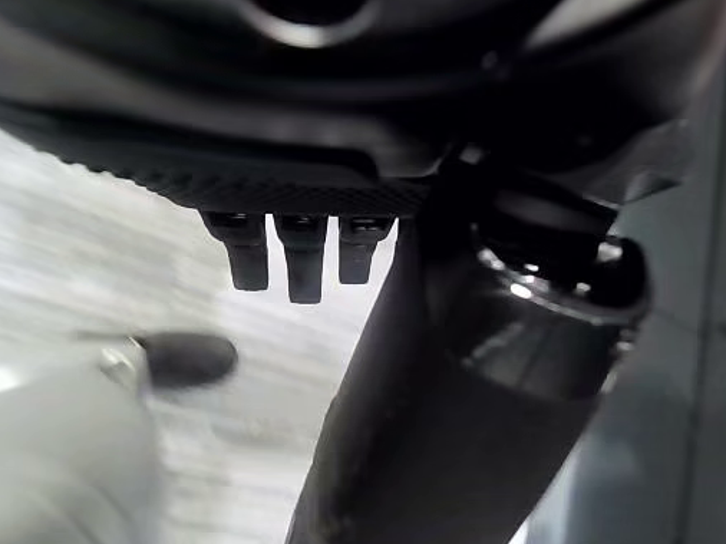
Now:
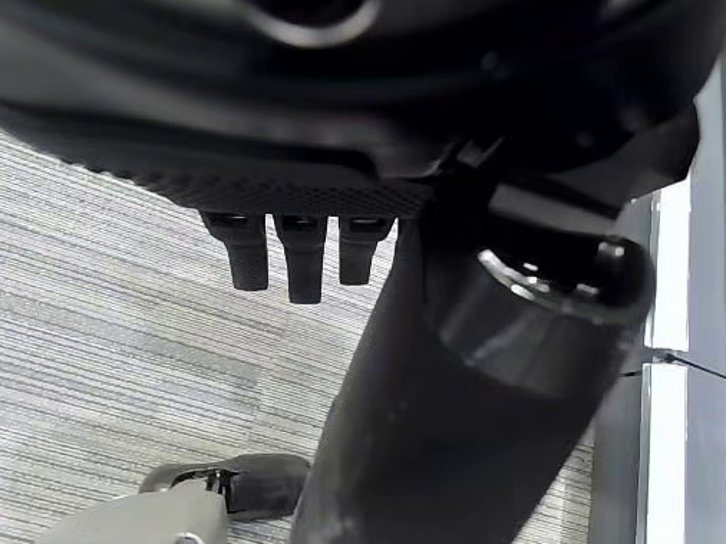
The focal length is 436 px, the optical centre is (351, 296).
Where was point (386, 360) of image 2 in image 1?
on the gripper
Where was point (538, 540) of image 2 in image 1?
hidden
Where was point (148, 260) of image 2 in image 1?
hidden
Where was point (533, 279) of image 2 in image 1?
on the gripper
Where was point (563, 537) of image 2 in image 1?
hidden
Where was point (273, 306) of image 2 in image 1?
hidden
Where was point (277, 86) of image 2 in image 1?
on the gripper
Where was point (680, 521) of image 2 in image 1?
hidden
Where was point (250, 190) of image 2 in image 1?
on the gripper
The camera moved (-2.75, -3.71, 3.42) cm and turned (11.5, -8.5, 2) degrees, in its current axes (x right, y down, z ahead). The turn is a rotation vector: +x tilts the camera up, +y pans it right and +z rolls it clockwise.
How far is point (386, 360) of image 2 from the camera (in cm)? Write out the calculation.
Match in image 1: it moves with the camera, so can't triangulate
Depth by eye ≈ 7.2 cm
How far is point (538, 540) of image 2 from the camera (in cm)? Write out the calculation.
Match in image 1: hidden, so can't triangulate
Depth by eye ≈ 55.9 cm
